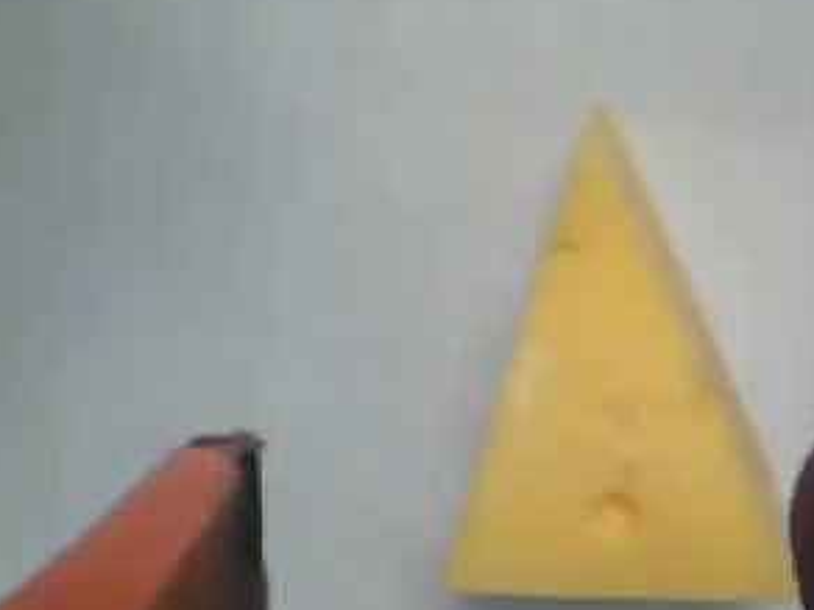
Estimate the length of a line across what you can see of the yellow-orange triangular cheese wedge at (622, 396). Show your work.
Real span ≈ 6.6 cm
Edges: (618, 600), (627, 149)
Span in pixels = √((627 - 618)² + (600 - 149)²) = 451 px
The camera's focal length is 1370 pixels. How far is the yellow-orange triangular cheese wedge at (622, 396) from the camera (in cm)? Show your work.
Distance = focal length × real span / span in pixels = 1370 × 6.6 / 451 = 20.0 cm
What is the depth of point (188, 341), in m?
0.23
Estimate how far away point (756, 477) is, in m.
0.20
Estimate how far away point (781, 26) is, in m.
0.21
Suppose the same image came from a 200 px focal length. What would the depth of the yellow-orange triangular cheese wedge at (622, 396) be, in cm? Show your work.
Distance = focal length × real span / span in pixels = 200 × 6.6 / 451 = 2.9 cm
